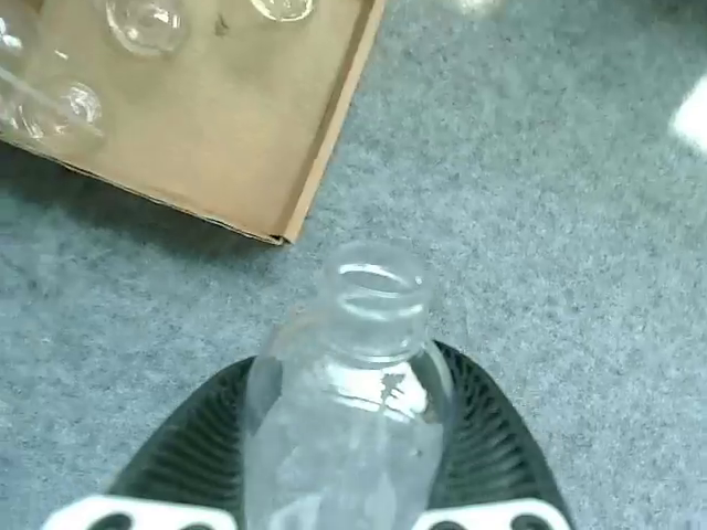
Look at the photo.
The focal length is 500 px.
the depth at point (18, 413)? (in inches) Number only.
9.3
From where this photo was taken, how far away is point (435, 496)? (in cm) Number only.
8.3
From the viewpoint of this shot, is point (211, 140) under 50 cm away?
Yes
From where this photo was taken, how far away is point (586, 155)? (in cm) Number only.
29.5
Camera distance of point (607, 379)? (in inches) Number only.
11.8
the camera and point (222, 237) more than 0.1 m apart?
Yes
